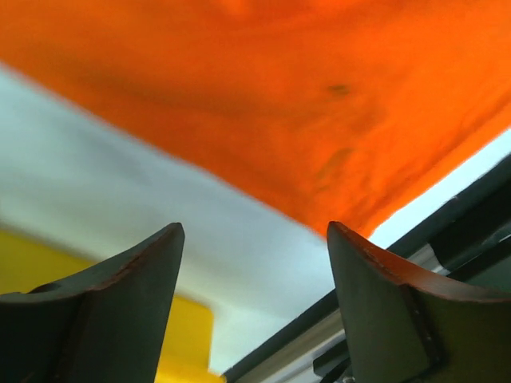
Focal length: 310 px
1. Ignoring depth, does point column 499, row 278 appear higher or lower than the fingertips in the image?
lower
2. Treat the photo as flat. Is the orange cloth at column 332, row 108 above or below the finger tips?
above
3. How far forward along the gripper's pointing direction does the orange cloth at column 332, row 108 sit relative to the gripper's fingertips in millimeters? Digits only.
36
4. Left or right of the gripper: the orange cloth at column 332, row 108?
right
